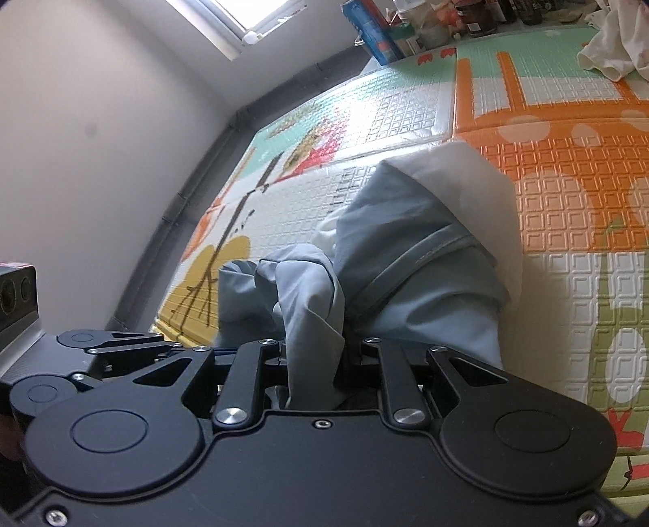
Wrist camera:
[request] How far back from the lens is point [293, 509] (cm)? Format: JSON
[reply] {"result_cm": 3.4}
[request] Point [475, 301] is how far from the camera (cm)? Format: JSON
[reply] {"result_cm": 11.7}
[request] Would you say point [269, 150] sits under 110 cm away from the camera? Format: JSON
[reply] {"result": true}
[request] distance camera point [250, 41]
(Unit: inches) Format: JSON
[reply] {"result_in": 49.3}
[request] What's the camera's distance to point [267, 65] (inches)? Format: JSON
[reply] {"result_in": 52.0}
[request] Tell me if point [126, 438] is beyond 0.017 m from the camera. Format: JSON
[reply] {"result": true}
